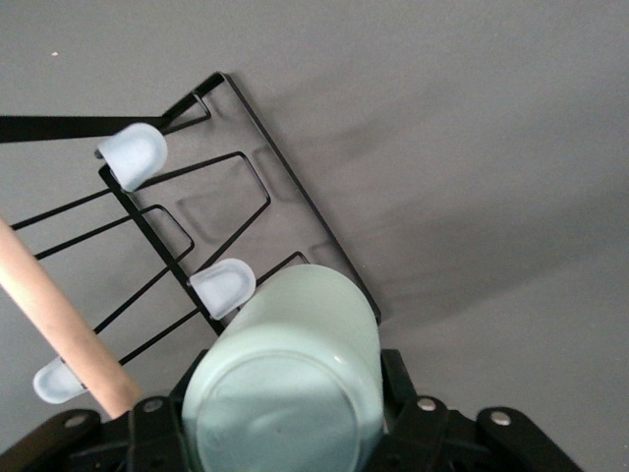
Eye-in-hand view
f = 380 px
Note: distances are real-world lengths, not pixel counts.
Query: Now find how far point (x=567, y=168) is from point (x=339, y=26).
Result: 18.9 cm
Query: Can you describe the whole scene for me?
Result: A black wire rack with whitish caps on some of its ends rests on a plain grey surface. In front of it are a pale green cup and a smooth, light tan rod, with your black gripper parts along the bottom edge. Soft shadows fall across the surface to the right.
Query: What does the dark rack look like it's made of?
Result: It looks like it's made of black-coated metal wire.
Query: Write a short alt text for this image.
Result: A robot's gripper holds a pale green cup near a black wire rack with white-capped ends on a grey surface.
